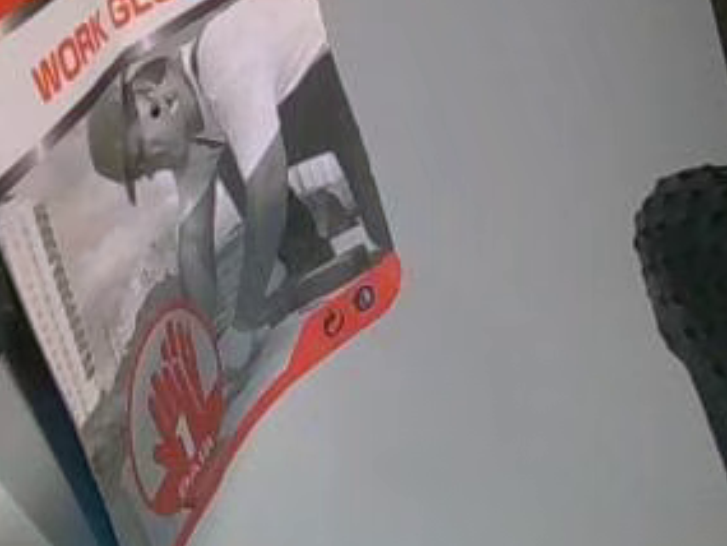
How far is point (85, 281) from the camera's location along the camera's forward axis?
0.330 ft

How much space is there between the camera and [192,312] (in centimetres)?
12.5

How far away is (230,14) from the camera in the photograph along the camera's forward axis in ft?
0.417

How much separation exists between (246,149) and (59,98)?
0.127 feet

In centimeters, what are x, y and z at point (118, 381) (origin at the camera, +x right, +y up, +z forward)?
(-2.6, -1.2, 11.1)

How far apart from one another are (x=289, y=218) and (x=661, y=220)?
0.183ft

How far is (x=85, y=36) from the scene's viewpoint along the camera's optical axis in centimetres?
10.0

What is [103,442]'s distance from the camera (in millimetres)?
109

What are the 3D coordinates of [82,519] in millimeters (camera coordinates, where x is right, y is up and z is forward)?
(-34, -30, 126)

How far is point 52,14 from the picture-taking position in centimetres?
9.6

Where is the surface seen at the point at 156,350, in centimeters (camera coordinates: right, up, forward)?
(-2.4, -0.9, 11.8)

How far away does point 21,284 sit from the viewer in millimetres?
87

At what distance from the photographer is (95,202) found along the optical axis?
101mm

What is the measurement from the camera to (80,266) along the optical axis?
0.325 feet

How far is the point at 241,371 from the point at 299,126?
33 mm
